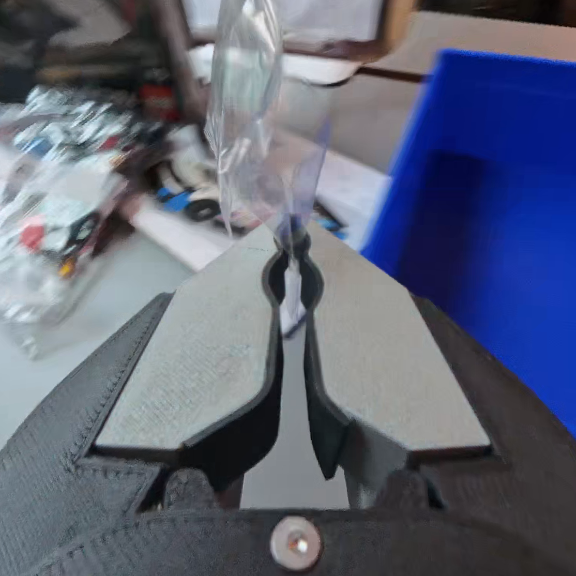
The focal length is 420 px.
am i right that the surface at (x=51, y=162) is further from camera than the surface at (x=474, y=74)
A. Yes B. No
A
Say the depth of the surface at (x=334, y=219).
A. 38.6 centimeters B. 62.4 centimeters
A
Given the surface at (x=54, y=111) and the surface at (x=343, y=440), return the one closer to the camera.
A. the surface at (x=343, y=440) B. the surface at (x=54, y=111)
A
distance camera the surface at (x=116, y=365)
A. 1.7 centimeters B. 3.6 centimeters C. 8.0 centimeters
C
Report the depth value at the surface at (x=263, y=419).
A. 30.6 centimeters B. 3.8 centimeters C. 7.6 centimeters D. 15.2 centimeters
C
